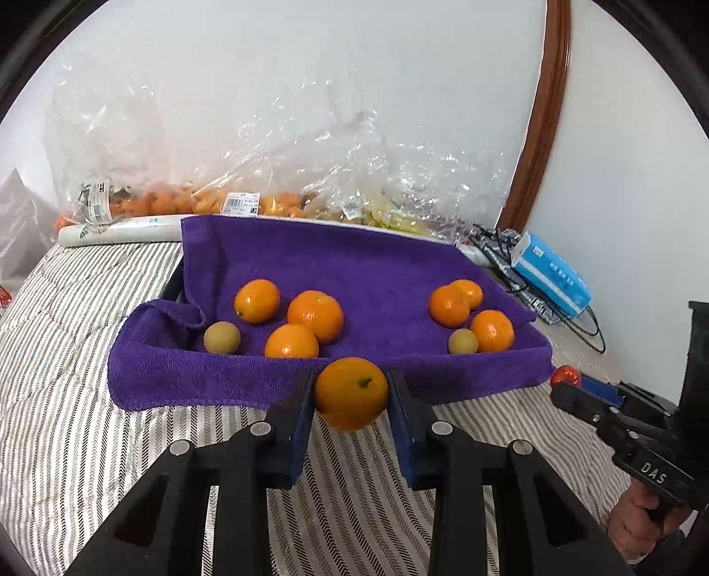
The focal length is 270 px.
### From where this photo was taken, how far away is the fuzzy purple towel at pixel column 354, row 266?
Close to 30.7 centimetres.

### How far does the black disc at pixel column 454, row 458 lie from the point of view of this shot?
I can't see the black disc here.

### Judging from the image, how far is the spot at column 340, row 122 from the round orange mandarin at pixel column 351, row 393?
Approximately 43.2 centimetres.

